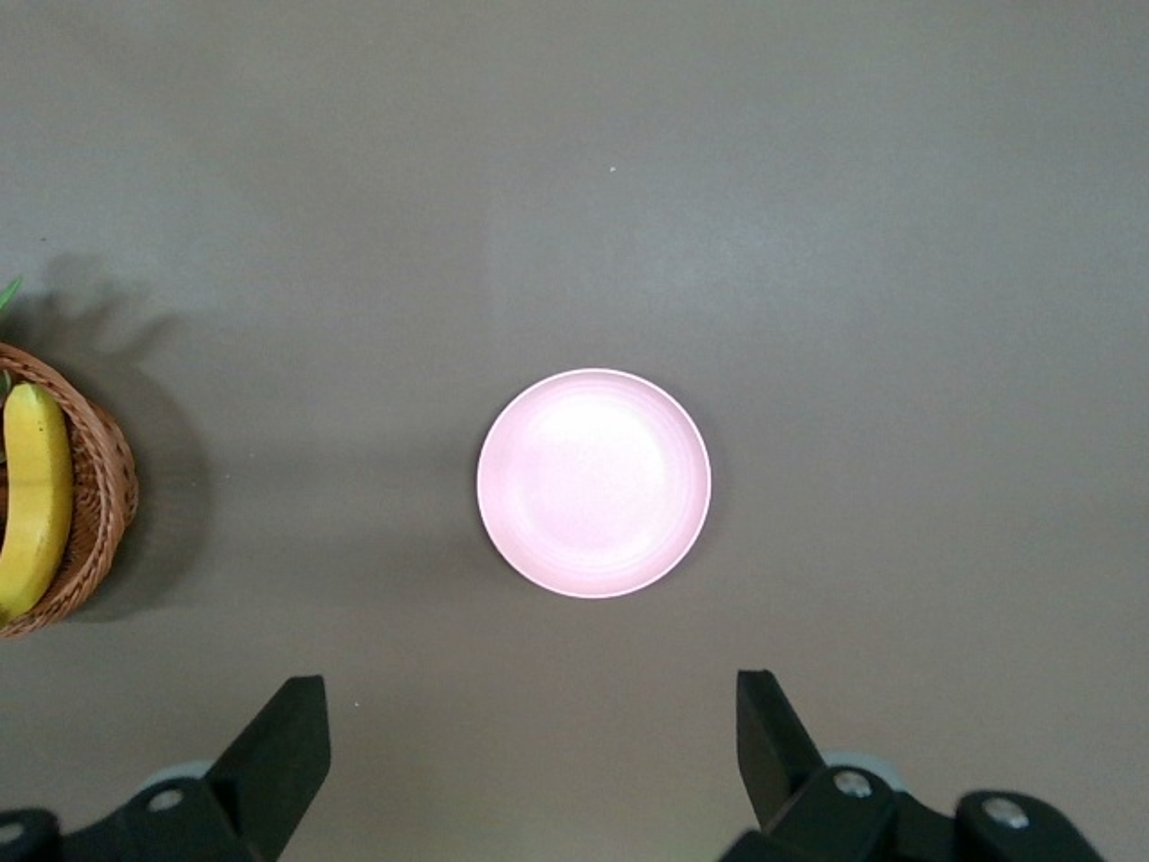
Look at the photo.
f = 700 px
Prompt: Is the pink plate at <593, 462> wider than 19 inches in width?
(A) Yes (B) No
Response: B

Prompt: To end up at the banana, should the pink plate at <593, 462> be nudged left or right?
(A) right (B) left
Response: B

